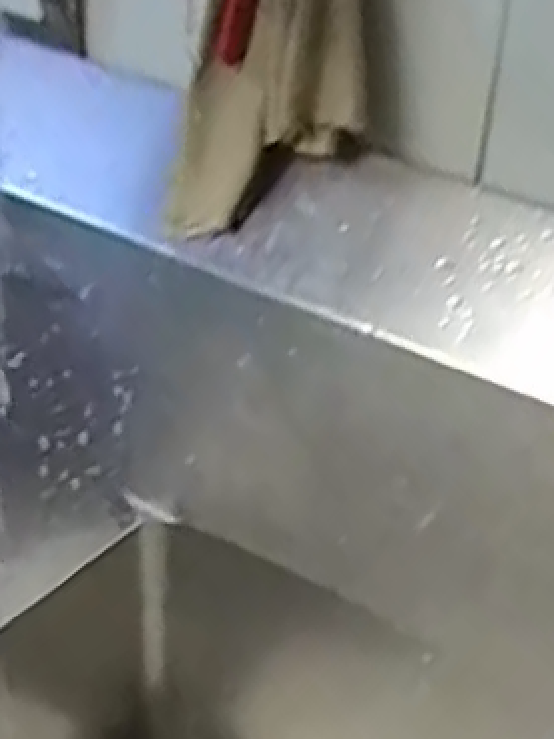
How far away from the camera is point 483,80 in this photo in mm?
595

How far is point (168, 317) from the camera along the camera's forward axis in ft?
2.24

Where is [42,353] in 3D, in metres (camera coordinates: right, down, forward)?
(-0.155, -0.010, 0.764)

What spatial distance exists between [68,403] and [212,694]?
0.24m

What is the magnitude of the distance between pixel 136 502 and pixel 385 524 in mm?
201

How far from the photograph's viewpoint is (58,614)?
27.42 inches

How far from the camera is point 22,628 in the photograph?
681mm

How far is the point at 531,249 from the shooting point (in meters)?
0.58

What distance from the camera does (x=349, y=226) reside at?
0.63 m

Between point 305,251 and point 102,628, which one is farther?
point 102,628

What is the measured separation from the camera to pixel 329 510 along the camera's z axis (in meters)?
0.64

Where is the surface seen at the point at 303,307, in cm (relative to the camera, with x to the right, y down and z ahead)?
(1.5, -3.4, 62.2)

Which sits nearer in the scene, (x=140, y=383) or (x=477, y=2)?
(x=477, y=2)

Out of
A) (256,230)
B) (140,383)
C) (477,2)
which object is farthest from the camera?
(140,383)

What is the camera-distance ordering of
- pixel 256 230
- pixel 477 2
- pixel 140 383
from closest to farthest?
pixel 477 2 < pixel 256 230 < pixel 140 383

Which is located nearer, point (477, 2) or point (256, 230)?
point (477, 2)

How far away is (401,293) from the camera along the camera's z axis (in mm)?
602

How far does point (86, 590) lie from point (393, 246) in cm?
28.7

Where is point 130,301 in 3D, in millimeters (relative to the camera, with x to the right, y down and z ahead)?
(-88, -40, 693)

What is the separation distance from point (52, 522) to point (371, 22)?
1.402 ft

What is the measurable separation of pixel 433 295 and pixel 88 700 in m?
0.37

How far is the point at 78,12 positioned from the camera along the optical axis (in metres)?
0.74

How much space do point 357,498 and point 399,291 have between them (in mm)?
118
